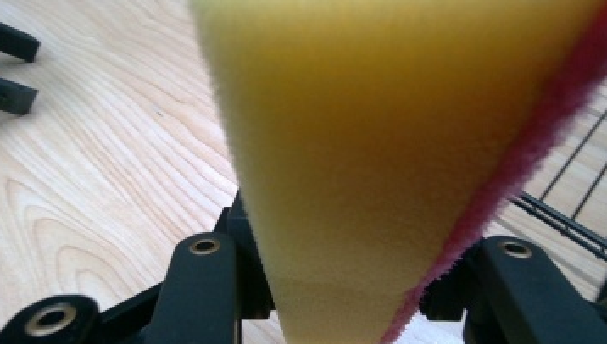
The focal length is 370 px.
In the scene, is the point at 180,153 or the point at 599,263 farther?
the point at 180,153

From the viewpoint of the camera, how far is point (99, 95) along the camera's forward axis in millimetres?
310

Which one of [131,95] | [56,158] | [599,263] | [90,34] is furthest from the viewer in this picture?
[90,34]

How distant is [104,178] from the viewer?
249 millimetres

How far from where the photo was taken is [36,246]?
0.704ft

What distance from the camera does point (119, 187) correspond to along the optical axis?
24.5 centimetres

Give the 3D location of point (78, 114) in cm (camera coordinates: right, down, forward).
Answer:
(-17.9, -4.6, 29.5)

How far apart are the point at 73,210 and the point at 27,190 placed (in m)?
0.040

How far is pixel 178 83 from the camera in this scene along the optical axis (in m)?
0.321

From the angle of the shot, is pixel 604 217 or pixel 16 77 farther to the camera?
pixel 16 77

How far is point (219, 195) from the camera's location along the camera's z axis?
0.240m

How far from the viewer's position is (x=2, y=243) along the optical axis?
216 millimetres

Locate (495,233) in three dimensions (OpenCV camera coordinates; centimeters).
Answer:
(11.8, 3.7, 22.2)

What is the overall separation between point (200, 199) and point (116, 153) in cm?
8.0

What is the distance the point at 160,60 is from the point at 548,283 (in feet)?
1.169

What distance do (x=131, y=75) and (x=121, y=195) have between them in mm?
140

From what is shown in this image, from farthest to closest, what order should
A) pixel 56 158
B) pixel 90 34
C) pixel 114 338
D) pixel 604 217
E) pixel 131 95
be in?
pixel 90 34 > pixel 131 95 > pixel 56 158 > pixel 604 217 > pixel 114 338

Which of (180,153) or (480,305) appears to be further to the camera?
(180,153)

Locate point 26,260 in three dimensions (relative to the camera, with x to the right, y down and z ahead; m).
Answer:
(-0.157, 0.050, 0.209)

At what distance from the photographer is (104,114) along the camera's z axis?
0.294 meters

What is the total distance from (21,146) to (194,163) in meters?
0.130

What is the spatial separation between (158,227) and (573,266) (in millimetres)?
245

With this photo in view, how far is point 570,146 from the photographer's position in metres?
0.276
